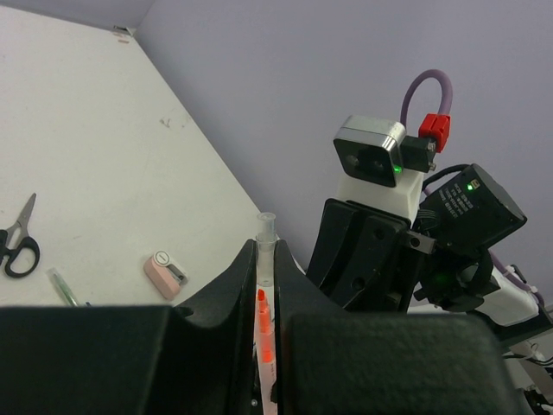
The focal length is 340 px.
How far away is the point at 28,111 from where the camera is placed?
480 mm

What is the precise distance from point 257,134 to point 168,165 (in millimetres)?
232

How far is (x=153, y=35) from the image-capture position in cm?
82.3

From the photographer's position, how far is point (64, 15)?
2.216 feet

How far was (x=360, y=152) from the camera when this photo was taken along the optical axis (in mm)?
216

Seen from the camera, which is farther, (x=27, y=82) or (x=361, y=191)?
(x=27, y=82)

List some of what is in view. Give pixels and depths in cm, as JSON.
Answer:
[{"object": "pinkish eraser", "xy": [164, 272], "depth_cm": 47.0}]

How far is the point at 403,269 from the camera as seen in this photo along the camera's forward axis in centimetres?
22.6

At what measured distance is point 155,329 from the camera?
34 millimetres

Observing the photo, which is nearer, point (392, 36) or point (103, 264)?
point (103, 264)

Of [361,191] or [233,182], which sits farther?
[233,182]

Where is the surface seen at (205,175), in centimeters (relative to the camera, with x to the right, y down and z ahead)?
(-15.9, -7.1, 70.0)

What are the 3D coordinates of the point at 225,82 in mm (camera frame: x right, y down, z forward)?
(-132, -295, 778)

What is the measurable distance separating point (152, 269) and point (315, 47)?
52.6 cm

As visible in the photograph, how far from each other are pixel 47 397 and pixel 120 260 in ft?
1.563

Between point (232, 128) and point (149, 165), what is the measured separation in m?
0.261

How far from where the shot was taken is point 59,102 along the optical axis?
0.529 metres

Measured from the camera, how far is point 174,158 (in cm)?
66.0
